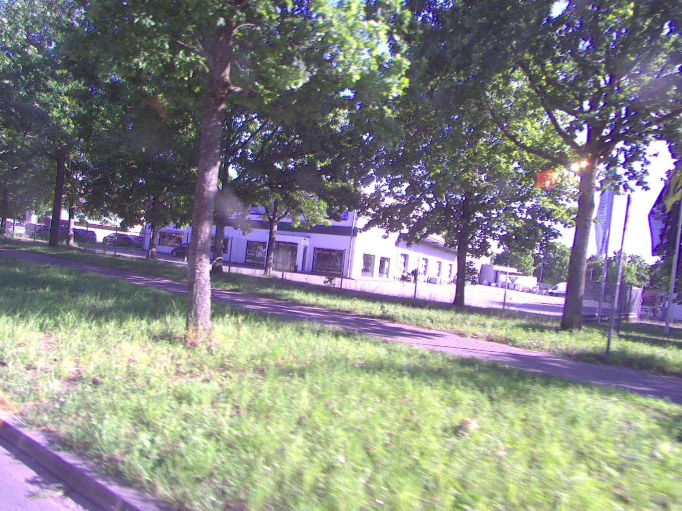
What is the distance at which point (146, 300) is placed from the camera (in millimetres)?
8285

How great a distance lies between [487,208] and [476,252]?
2.99 metres

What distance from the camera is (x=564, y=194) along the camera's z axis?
48.1ft

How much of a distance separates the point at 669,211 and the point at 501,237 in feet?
22.0

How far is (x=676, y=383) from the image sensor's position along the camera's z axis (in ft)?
22.6

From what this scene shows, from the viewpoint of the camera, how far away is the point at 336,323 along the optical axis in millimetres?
8935

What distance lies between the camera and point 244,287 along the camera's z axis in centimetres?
1341

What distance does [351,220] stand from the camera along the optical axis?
35.5m

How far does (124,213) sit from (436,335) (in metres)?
20.0

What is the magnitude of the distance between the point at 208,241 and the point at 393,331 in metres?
4.60

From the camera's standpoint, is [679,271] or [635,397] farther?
[679,271]

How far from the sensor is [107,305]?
8107mm

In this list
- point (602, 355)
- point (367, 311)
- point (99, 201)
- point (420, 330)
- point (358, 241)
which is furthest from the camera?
point (358, 241)

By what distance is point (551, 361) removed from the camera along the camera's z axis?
7.47m

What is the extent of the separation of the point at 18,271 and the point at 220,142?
30.7 feet

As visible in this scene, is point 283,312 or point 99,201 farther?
point 99,201

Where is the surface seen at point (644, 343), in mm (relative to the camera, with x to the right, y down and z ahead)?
(7867, 2207, 11050)

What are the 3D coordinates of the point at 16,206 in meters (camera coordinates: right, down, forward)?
(-27.66, -4.00, 35.35)

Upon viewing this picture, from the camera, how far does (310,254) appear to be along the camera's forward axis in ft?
122

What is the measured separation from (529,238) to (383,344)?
9.64 metres

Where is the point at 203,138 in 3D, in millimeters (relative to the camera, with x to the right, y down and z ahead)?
(-1796, -1468, 5483)

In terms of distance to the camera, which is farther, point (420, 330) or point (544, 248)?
point (544, 248)

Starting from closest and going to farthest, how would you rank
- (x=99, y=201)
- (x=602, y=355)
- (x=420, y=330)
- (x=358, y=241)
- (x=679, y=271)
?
(x=602, y=355) → (x=420, y=330) → (x=679, y=271) → (x=99, y=201) → (x=358, y=241)
